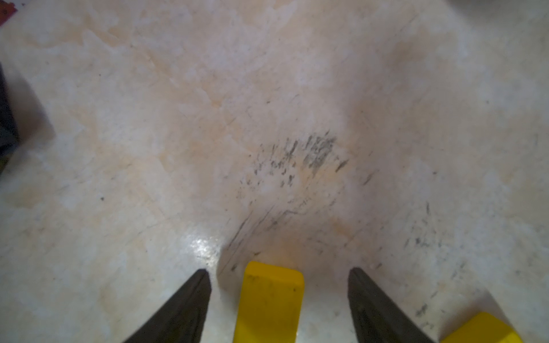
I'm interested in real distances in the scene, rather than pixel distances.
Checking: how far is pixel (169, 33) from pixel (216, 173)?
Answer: 0.086 m
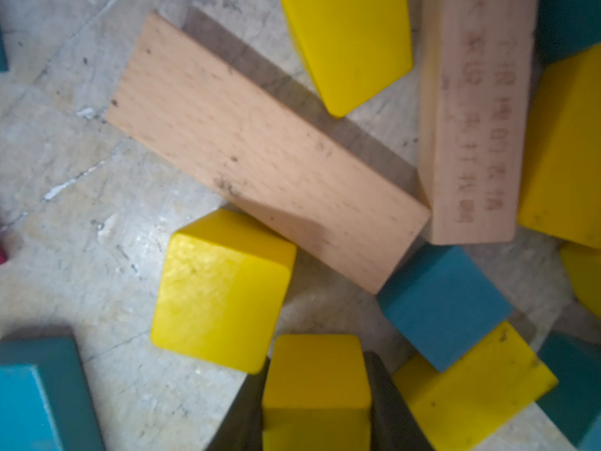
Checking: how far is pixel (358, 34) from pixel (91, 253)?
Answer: 0.108 m
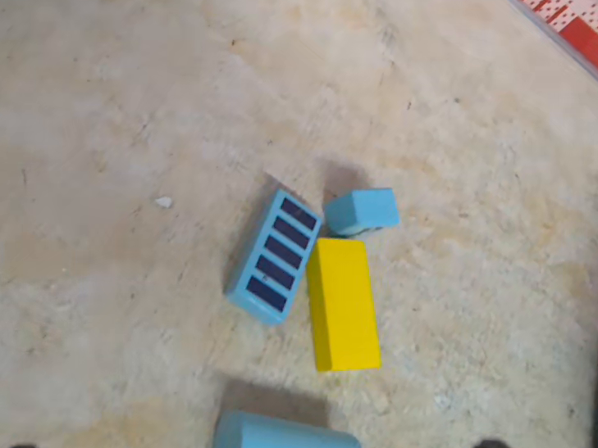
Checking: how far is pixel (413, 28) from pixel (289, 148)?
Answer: 0.153 m
